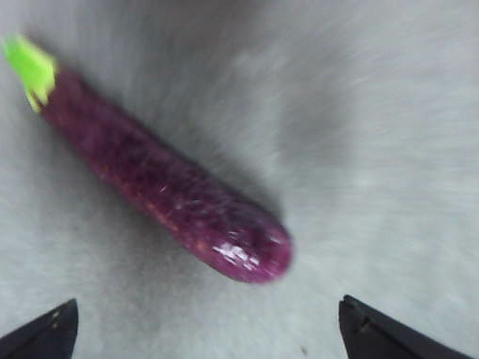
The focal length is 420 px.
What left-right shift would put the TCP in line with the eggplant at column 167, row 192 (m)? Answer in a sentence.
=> Relative to the jaws, the side-to-side position of the eggplant is 0.022m left.
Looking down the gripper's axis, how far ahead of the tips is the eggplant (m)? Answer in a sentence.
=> Counting only the direction the gripper points, the eggplant is ahead of the jaw tips by 0.092m.
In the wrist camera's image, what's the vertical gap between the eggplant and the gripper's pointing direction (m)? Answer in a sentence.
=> To bring the jaws onto the eggplant vertically in the wrist view, the gripper should travel 0.012m up.
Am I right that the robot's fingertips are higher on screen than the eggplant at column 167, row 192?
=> No.
